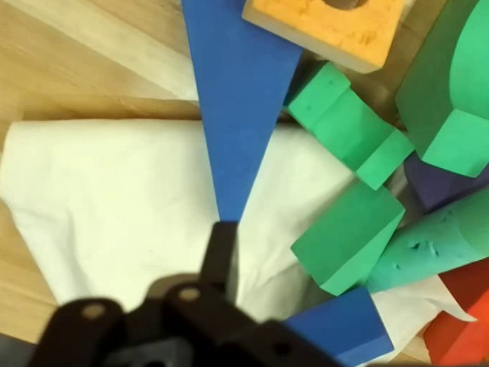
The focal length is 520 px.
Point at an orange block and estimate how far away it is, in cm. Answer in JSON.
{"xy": [348, 34], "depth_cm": 26.3}
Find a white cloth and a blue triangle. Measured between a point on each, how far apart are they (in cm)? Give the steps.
White cloth: at (104, 180), depth ~ 33.9 cm
Blue triangle: at (244, 58), depth ~ 28.0 cm
Difference across the image ~ 11.6 cm
Depth difference = 33.9 - 28.0 = 5.9 cm
Straight-line distance = sqrt(difference across the image**2 + depth difference**2) = sqrt(11.6**2 + 5.9**2) = 13.0 cm
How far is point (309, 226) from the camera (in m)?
0.375
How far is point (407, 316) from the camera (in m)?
0.471
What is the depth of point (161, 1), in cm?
30.6
